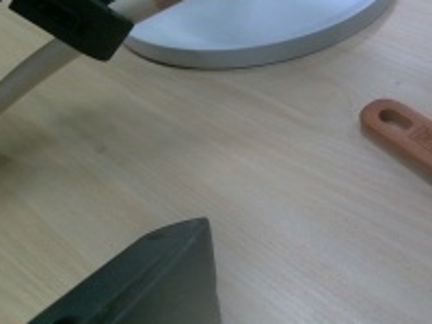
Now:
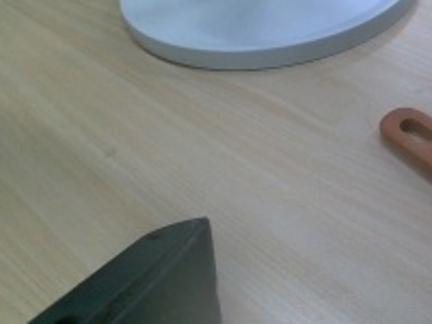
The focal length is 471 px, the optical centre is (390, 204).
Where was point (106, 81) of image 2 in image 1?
[96, 82]
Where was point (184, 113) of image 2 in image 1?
[172, 110]
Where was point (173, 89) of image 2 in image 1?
[161, 88]
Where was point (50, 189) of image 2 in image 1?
[44, 184]
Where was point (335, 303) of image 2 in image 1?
[319, 280]
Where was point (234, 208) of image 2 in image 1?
[221, 197]
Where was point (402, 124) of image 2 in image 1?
[381, 114]
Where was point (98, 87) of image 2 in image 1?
[88, 88]
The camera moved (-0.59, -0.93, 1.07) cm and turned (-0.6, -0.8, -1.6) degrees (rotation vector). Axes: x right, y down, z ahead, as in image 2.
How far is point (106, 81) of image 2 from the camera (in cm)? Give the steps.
Match in image 1: (96, 82)
Lens distortion: small
With the camera's turn undone = (96, 82) rotated by (0.6, 0.8, 1.6) degrees = (108, 70)
Disparity in y = 70 − 81 = -11 px
Pixels from centre = 70 − 204 = -134 px
Depth = (focal length × move down − pixels from centre × move ahead) / disparity = (471 × (-0.93) − (-134) × 1.07) / (-11) = (-438.03 − (-143.38)) / (-11) = -294.65 / (-11) = 26.8 cm
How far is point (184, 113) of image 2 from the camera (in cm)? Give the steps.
Match in image 1: (172, 110)
Lens distortion: small
With the camera's turn undone = (172, 110) rotated by (0.6, 0.8, 1.6) degrees = (182, 100)
Disparity in y = 100 − 113 = -13 px
Pixels from centre = 100 − 204 = -104 px
Depth = (focal length × move down − pixels from centre × move ahead) / disparity = (471 × (-0.93) − (-104) × 1.07) / (-13) = (-438.03 − (-111.28)) / (-13) = -326.75 / (-13) = 25.1 cm
